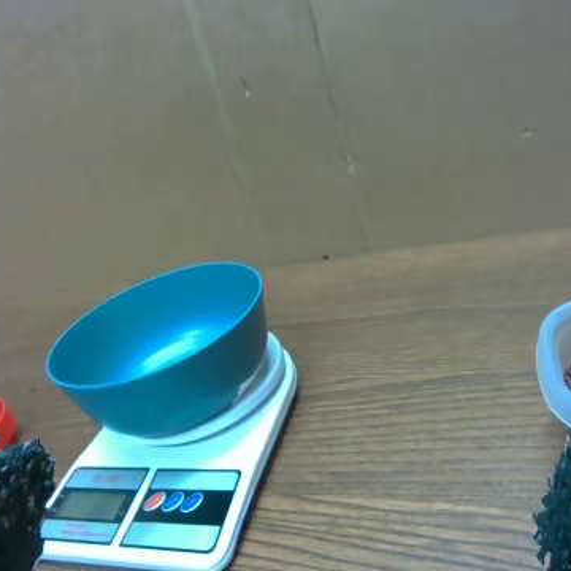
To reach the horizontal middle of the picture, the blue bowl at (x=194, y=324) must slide right.
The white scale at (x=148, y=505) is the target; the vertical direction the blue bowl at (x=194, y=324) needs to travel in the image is down.
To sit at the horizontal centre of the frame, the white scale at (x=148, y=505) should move right.
